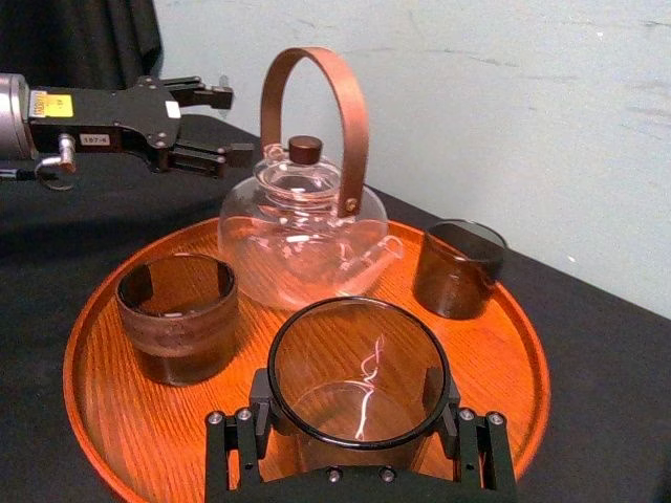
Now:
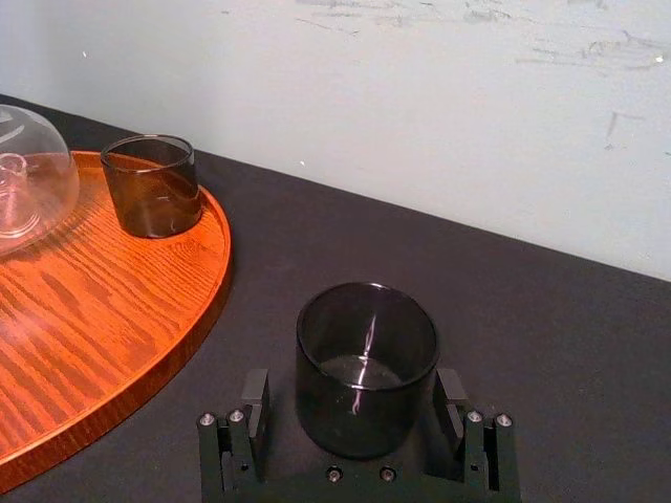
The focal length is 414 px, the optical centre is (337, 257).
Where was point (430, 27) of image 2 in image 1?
out of view
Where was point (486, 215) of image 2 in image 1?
out of view
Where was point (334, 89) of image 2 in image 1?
[646, 196]
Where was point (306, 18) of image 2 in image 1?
[633, 125]
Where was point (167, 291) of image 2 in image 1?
[480, 383]
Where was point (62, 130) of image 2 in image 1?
hidden
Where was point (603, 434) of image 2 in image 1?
out of view
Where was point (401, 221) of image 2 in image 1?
out of view
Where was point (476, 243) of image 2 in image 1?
out of view
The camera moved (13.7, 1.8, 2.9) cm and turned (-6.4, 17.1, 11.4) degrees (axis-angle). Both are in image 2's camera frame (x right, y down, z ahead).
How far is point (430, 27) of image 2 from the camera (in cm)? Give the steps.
Same point in image 1: out of view, so can't triangulate
Depth by eye ≈ 32.1 cm
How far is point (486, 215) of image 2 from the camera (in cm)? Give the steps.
Same point in image 1: out of view, so can't triangulate
Depth by eye ≈ 37.9 cm
